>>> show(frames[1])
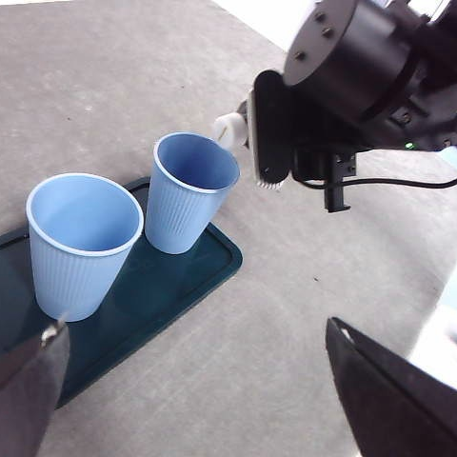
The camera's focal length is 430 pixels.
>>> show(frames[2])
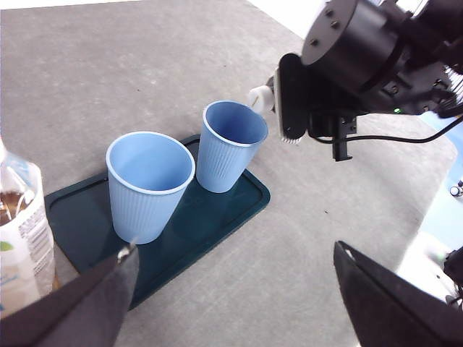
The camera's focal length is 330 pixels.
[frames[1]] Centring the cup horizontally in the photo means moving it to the right.
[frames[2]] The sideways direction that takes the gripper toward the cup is left.
